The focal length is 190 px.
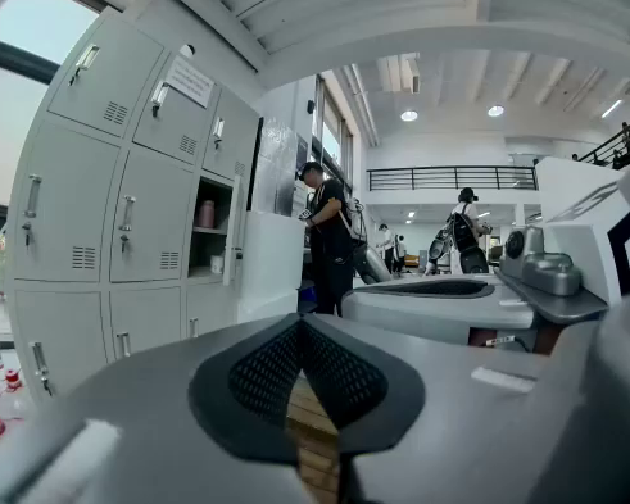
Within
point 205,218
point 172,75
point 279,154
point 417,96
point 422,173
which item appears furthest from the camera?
point 422,173

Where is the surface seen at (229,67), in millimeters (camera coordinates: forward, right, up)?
(1061, -694, 1491)

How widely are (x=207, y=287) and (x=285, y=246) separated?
0.544 m

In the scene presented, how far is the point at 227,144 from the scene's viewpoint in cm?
76.3

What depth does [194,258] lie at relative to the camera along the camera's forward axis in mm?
1042

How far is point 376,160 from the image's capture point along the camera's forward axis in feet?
19.159

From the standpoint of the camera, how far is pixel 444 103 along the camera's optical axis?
12.874ft

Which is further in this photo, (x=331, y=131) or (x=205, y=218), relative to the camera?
(x=331, y=131)

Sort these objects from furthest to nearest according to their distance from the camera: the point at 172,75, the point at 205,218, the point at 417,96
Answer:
the point at 417,96
the point at 205,218
the point at 172,75

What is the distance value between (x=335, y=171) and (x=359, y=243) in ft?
10.505

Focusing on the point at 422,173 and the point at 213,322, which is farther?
the point at 422,173

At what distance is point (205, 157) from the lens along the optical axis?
0.675m

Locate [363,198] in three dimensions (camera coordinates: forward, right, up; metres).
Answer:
(5.964, 1.580, 1.700)

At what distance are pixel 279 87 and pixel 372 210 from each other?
520.8cm

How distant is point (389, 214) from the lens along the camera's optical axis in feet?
20.803

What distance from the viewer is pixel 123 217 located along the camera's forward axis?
0.436 metres

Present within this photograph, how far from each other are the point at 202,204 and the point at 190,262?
1.348 ft

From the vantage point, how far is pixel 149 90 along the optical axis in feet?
1.275

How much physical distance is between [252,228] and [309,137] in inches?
80.95

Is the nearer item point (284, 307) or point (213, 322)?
point (213, 322)

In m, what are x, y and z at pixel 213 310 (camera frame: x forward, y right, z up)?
(0.823, -0.459, -0.283)

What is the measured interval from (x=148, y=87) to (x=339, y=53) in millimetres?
1479

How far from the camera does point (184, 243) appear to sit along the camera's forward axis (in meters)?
0.654
